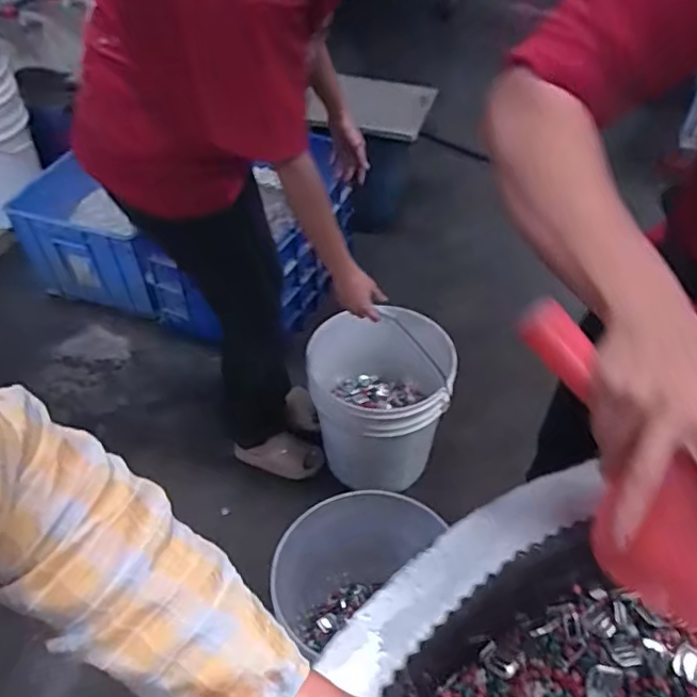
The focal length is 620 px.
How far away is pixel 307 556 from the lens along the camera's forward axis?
1133mm

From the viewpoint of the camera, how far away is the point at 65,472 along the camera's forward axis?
0.955 feet

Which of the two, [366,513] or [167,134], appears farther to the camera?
[366,513]

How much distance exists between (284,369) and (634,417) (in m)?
1.394

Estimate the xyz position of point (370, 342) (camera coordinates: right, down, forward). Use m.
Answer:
(0.055, -0.005, 1.497)

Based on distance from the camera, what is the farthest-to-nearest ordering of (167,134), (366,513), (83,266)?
1. (83,266)
2. (366,513)
3. (167,134)

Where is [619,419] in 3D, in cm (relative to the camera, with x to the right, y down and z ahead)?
(16.2, 4.3, 35.5)

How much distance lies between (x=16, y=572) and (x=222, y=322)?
1451mm

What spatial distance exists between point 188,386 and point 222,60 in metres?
0.999

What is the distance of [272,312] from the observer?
169.6cm

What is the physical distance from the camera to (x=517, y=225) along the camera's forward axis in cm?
43.0

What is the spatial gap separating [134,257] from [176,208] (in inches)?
28.04

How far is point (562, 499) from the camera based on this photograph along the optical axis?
1.570 ft

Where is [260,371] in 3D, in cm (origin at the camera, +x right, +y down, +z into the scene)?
(-24.0, 7.5, 174.0)

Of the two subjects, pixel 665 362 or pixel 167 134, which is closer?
pixel 665 362

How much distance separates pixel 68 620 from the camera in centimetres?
28.4

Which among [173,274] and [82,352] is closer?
[173,274]

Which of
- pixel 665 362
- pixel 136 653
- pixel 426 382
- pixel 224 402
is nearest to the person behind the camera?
pixel 136 653

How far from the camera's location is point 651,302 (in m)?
0.364

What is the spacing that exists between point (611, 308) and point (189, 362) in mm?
1510

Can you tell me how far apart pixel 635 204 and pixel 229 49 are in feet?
1.812

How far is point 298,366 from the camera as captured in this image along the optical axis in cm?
168.4

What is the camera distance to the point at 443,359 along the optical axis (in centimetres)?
145.1
